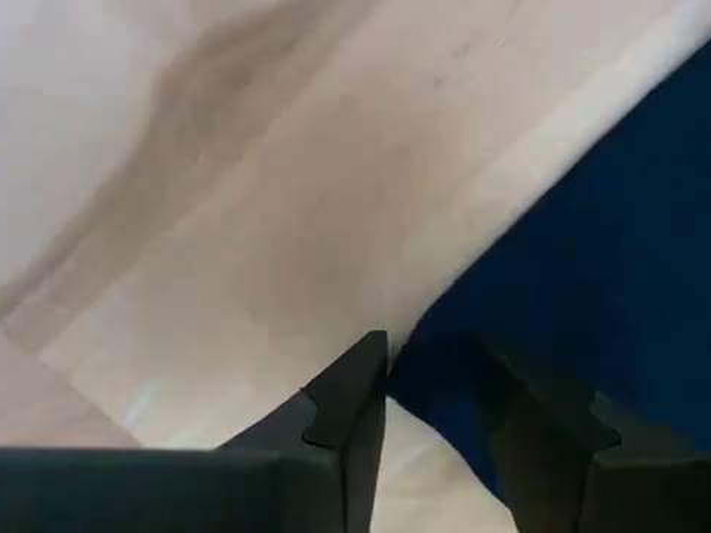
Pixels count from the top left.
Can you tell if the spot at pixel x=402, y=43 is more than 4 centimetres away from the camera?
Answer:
yes
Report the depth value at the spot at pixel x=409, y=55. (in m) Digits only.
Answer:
0.101
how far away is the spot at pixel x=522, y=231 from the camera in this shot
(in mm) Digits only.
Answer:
107
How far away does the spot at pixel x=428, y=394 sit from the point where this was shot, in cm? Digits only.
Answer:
11.4
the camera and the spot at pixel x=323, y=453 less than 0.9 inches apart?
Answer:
no
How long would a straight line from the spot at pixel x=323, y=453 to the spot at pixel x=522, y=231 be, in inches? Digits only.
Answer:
2.8
